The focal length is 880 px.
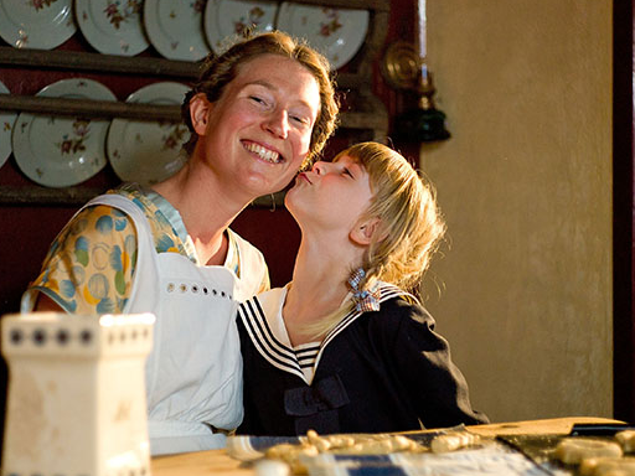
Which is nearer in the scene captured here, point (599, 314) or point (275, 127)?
point (275, 127)

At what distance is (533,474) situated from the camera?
3.70 ft

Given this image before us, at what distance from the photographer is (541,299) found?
10.7ft

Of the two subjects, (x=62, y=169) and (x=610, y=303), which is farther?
(x=610, y=303)

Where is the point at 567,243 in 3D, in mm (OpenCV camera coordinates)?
(932, 21, 3266)

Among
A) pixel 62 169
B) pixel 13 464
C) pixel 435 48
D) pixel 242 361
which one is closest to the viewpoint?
pixel 13 464

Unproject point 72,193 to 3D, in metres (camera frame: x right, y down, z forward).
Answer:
(-0.71, -0.13, 2.58)

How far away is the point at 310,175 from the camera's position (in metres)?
2.04

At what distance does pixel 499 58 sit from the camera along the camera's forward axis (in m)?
3.19

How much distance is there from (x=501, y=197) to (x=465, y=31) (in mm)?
611

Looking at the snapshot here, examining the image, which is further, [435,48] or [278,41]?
[435,48]

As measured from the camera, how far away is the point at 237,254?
7.17ft

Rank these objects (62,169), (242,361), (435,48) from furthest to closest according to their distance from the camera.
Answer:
(435,48) → (62,169) → (242,361)

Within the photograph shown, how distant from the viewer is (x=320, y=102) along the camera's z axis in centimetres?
223

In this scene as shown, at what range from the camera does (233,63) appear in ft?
7.02

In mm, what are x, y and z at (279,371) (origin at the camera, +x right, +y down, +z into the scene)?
(-76, 270, 1797)

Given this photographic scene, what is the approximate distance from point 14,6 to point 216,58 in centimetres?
72

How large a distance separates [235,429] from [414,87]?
1576 mm

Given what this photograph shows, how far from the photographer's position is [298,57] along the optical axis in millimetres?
2139

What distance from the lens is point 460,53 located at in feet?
10.3

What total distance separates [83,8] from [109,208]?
1.03m

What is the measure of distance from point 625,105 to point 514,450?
2.27 metres

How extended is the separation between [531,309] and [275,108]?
62.4 inches
